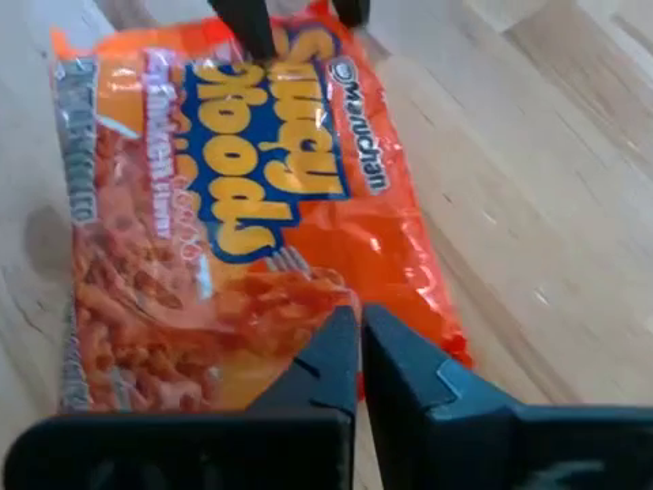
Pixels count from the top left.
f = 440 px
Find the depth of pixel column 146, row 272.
11.4cm

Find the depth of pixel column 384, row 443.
8.0cm

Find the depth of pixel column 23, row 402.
14.3cm

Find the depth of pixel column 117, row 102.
12.9cm

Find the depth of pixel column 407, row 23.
19.0cm

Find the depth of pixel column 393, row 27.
19.0cm

